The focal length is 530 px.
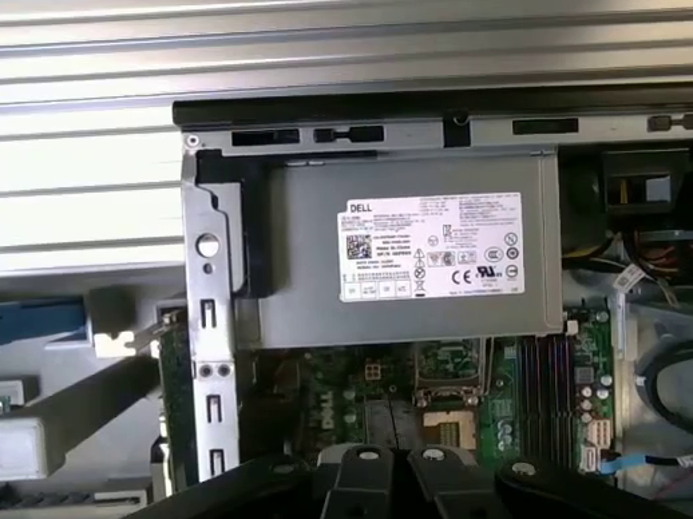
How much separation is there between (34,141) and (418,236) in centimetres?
30.6

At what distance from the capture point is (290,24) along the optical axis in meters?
0.37

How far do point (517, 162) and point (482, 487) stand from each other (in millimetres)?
155

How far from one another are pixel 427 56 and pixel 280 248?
0.22 m

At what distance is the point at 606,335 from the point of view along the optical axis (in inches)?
14.41

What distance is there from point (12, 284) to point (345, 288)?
0.938 feet

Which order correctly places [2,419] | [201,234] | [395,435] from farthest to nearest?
[395,435] → [2,419] → [201,234]

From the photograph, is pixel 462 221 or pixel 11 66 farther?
pixel 11 66

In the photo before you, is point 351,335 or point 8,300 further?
point 8,300

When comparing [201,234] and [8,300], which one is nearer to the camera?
[201,234]

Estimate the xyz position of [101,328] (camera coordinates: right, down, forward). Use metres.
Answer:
(-0.162, 0.046, 0.348)

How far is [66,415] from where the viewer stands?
26.2 centimetres

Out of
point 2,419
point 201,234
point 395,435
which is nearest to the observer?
point 201,234

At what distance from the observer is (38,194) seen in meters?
0.38

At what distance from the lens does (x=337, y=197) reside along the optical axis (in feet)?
0.73

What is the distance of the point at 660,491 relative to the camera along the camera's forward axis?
0.38 meters

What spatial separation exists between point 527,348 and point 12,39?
42.1 cm

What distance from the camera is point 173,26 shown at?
0.38m

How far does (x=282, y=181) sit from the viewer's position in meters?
0.22

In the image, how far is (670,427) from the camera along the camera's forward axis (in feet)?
1.25

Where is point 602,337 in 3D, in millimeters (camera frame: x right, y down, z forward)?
(180, 55, 366)

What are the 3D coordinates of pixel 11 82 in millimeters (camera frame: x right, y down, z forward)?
(-237, -126, 377)

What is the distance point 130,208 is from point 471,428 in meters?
0.29
